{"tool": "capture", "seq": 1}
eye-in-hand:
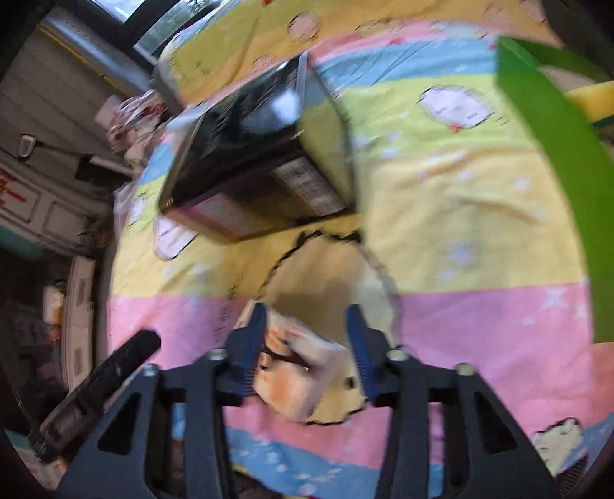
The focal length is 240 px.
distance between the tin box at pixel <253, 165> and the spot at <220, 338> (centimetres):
16
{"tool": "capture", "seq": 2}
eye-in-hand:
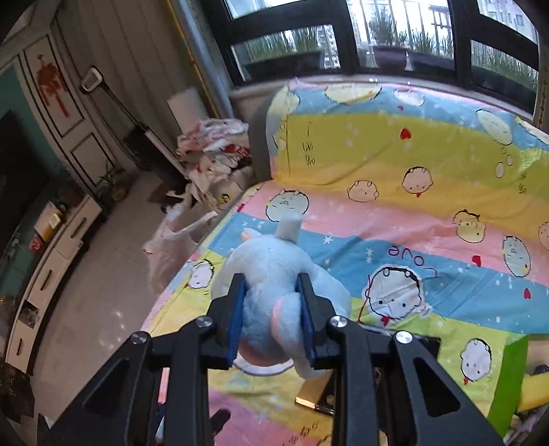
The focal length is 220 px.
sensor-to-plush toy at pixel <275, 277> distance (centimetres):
11
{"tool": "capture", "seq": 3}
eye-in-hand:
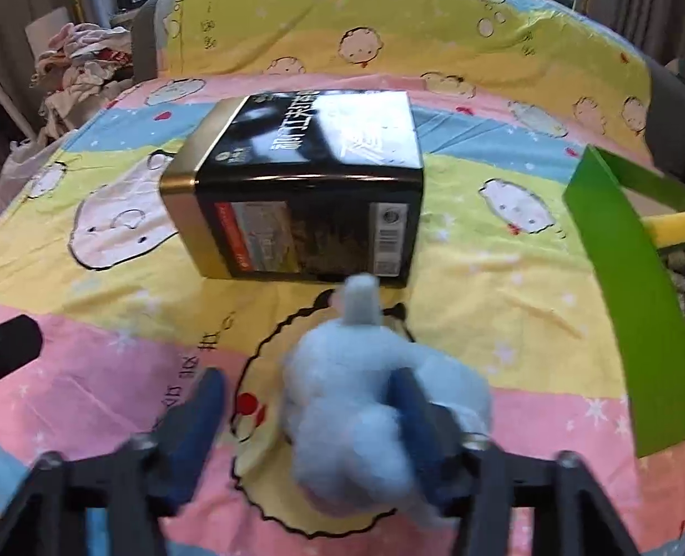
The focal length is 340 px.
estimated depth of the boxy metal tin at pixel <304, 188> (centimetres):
16
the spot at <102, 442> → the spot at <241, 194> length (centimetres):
17
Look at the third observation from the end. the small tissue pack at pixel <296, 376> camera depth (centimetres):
11
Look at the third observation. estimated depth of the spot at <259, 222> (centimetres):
18
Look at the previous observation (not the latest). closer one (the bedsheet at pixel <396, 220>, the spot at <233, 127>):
bedsheet at pixel <396, 220>
